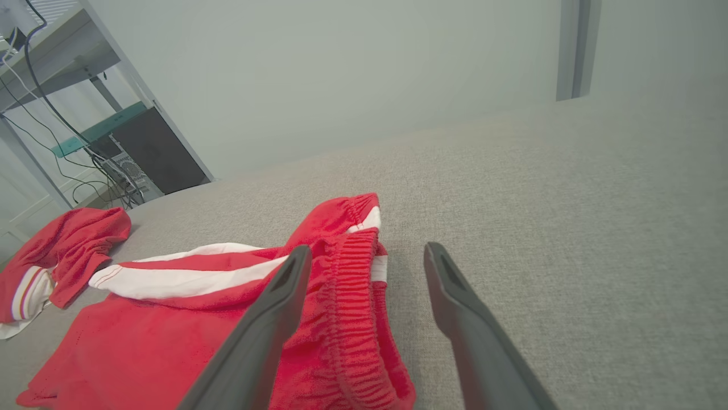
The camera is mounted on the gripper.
Say whether point 90,327 sits closer to the lens than point 531,70 does. (yes/no)

yes

Say whether point 176,353 sits closer to the lens than point 412,212 does. (yes/no)

yes

Say whether point 402,278 sits closer to the lens than point 579,167 does. (yes/no)

yes

Please verify whether the lens is less than 36 centimetres from point 468,90. (yes/no)

no

Report the point-to-point distance between point 176,353 and point 579,167. Round it.

31 centimetres

Between point 402,278 and point 468,90, how far is it? Round it.

54 centimetres

How far is point 531,70 to point 412,212? Round it.

52 centimetres

